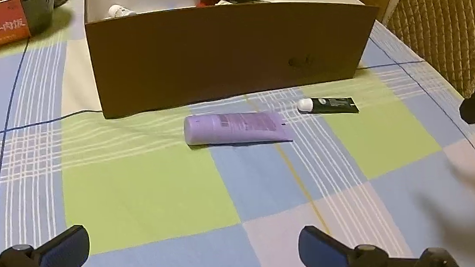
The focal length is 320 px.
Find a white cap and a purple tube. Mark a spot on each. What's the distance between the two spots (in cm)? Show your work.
White cap: at (305, 105), depth: about 34.9 cm
Purple tube: at (233, 127), depth: about 31.2 cm
Gap across the image: about 9.2 cm
Depth gap = 34.9 - 31.2 = 3.7 cm
Distance = sqrt(gap across the image^2 + depth gap^2) = sqrt(9.2^2 + 3.7^2) = 9.9 cm
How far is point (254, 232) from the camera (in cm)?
26.0
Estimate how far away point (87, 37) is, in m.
0.261
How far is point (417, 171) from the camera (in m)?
0.303
